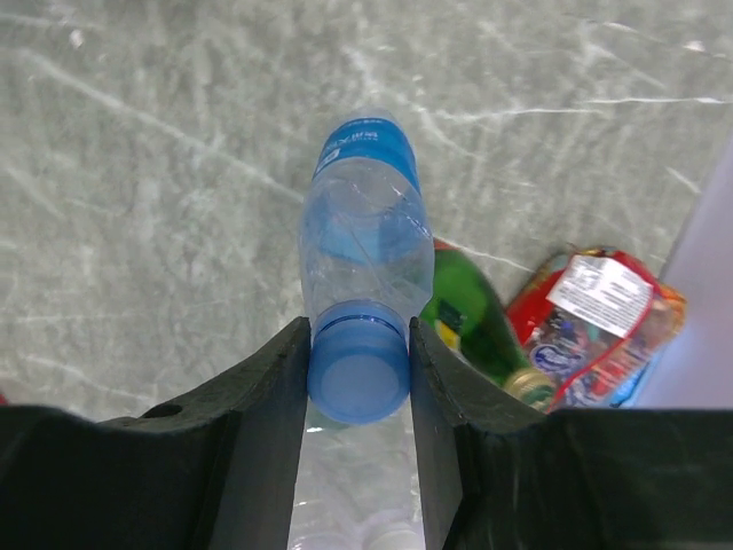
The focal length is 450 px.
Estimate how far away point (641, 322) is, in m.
0.445
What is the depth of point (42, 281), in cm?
33.3
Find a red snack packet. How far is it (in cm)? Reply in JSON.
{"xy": [591, 317], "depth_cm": 42.0}
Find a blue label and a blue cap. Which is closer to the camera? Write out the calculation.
Blue label: pixel (370, 138), depth ≈ 24.7 cm
Blue cap: pixel (360, 361), depth ≈ 13.3 cm
Compare the depths: 13.3 < 24.7
Closer: blue cap
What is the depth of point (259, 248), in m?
0.368
